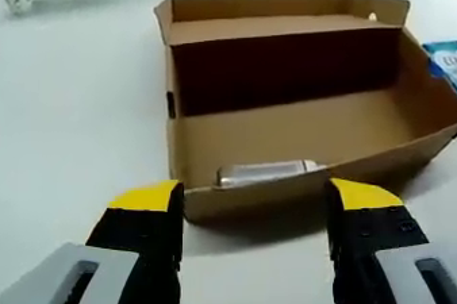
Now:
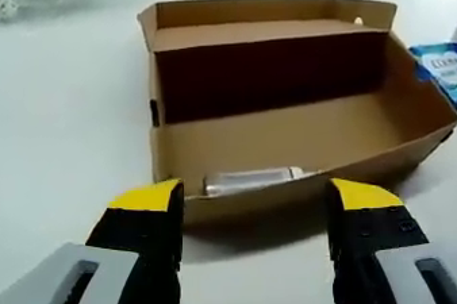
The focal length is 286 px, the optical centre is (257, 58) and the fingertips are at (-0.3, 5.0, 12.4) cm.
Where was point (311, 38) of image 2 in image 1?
[325, 33]
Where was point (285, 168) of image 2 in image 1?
[299, 161]
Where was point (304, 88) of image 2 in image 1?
[319, 83]
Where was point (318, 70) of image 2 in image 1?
[333, 65]
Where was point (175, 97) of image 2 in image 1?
[191, 90]
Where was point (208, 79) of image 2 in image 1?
[225, 72]
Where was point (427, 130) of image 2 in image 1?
[439, 126]
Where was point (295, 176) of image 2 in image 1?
[308, 169]
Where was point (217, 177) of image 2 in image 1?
[231, 169]
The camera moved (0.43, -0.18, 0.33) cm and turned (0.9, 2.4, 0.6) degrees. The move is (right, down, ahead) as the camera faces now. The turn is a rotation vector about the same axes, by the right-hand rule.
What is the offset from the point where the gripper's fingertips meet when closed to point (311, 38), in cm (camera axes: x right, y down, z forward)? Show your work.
Same point in image 1: (325, 33)
Lens distortion: small
With the camera's turn undone = (325, 33) rotated by (-0.9, -2.4, -0.6) degrees = (312, 37)
Parallax in x = 312 - 311 = 1 px, too small to triangulate
Estimated depth ~ 31.6 cm
Right of the camera ~ 6.1 cm
Down from the camera ~ -2.3 cm
Offset = (right, down, depth) - fingertips = (6.1, -2.3, 31.6) - (-0.3, 5.0, 12.4) = (6.4, -7.3, 19.2) cm
Between the fingers? no
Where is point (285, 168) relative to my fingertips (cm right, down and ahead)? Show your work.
Same point in image 1: (299, 161)
Lens distortion: small
With the camera's turn undone = (299, 161) rotated by (-0.9, -2.4, -0.6) degrees = (288, 165)
Parallax in x = 288 - 285 = 3 px, too small to triangulate
Estimated depth ~ 25.6 cm
Right of the camera ~ 2.7 cm
Down from the camera ~ 10.4 cm
Offset = (right, down, depth) - fingertips = (2.7, 10.4, 25.6) - (-0.3, 5.0, 12.4) = (3.0, 5.4, 13.2) cm
Between the fingers? no
